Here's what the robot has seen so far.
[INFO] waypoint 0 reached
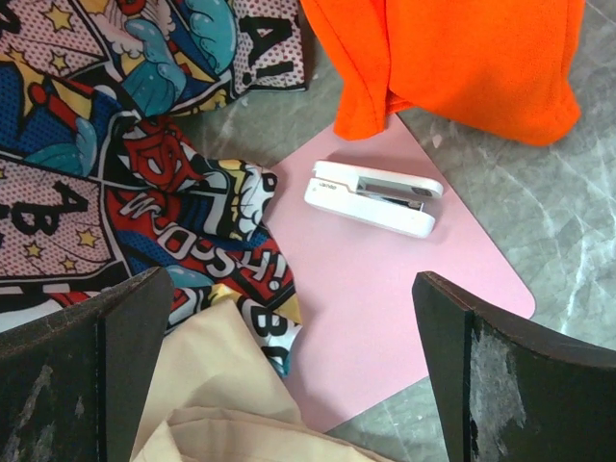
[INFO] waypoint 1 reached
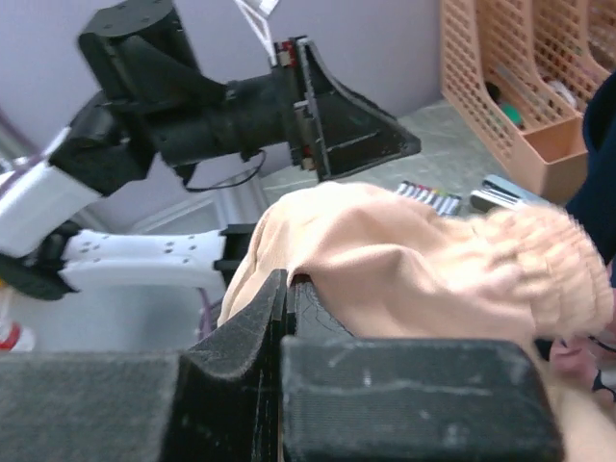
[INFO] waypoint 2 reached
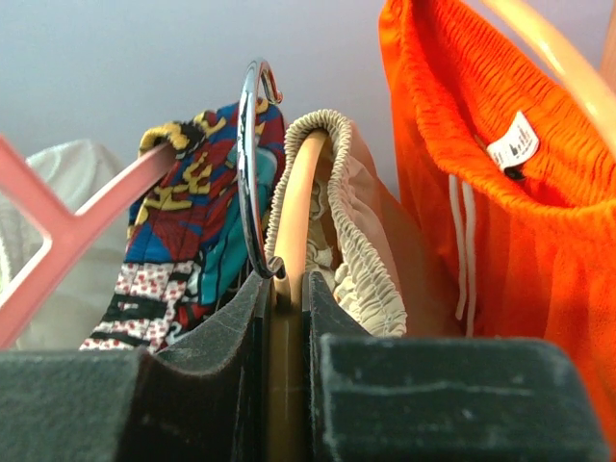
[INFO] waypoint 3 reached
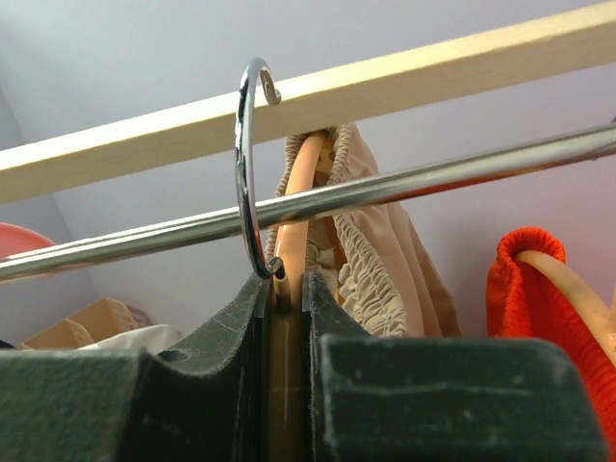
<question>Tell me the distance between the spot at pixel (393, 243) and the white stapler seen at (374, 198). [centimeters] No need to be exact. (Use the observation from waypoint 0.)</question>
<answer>4 cm.</answer>
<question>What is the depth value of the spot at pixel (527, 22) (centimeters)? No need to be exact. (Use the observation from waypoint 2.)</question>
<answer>17 cm.</answer>
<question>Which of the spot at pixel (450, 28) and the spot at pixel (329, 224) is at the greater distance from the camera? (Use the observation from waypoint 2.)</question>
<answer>The spot at pixel (450, 28).</answer>
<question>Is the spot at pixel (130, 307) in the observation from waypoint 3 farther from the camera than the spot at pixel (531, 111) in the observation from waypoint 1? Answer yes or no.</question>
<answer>Yes.</answer>
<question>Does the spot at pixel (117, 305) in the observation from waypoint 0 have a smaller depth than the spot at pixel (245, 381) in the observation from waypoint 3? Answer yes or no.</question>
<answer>No.</answer>
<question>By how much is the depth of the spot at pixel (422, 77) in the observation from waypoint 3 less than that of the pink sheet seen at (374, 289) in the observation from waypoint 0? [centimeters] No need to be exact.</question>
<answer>21 cm.</answer>
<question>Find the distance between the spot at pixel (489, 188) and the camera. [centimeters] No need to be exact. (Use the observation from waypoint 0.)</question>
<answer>31 cm.</answer>
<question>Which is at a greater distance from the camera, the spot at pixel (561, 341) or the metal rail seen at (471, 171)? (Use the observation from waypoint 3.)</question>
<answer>The spot at pixel (561, 341).</answer>
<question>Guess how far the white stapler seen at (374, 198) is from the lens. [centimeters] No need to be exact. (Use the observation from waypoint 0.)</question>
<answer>32 cm.</answer>
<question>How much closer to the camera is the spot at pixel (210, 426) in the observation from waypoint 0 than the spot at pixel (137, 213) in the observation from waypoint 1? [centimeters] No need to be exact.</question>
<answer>49 cm.</answer>
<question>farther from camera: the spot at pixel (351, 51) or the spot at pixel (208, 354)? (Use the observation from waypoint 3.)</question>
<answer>The spot at pixel (351, 51).</answer>
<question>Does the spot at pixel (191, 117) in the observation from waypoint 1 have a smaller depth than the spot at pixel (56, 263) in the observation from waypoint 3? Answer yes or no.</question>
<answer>No.</answer>
